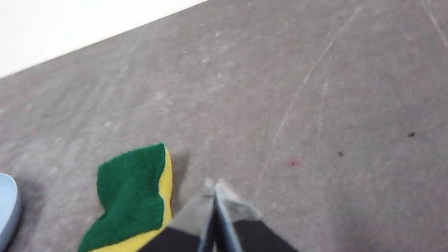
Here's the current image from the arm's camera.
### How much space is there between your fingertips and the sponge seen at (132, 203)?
7.0 inches

